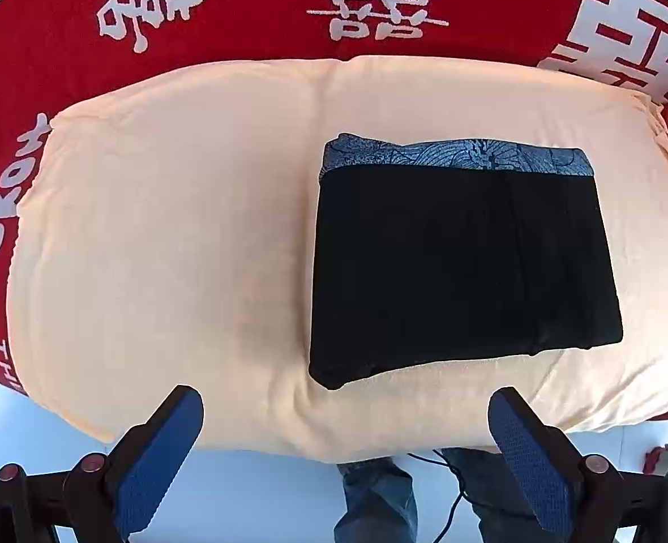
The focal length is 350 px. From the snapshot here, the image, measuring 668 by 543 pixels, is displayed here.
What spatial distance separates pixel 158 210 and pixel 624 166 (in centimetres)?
63.3

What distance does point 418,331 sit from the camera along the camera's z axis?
25.7 cm

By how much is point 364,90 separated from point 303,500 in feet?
2.727

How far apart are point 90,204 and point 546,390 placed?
0.597 meters

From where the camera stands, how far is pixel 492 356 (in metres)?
0.253

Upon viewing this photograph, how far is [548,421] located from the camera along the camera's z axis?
307mm

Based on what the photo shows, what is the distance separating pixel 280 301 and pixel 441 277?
6.37 inches

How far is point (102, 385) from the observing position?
1.066ft

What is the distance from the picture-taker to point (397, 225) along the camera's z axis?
27.8cm

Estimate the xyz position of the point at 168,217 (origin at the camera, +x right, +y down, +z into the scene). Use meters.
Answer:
(-0.192, -0.064, 0.372)

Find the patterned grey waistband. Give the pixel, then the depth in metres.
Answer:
(455,157), 0.288 metres

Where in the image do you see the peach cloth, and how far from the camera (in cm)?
(161, 242), 36.3 cm

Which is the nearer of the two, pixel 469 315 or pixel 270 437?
pixel 469 315

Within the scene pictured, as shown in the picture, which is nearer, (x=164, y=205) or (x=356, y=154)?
(x=356, y=154)

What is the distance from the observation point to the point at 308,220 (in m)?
0.373

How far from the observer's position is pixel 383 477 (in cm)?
60.4

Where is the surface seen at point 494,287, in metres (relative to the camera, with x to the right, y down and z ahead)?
(0.127, 0.012, 0.256)

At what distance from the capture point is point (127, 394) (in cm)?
32.3
